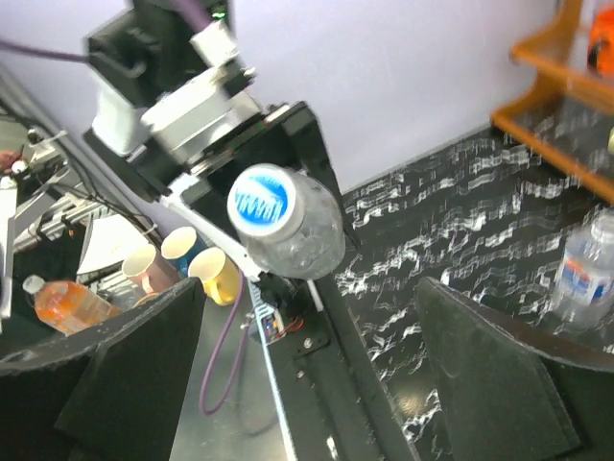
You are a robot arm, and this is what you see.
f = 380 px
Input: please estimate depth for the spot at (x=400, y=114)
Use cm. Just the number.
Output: 86.2
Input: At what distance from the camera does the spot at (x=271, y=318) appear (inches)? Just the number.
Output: 28.4
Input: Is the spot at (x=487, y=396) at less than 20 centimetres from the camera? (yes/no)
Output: yes
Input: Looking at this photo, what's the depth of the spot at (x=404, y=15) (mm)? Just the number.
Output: 718
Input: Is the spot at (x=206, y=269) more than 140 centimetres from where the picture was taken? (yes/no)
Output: no
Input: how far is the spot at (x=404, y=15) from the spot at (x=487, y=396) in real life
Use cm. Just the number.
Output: 79.3
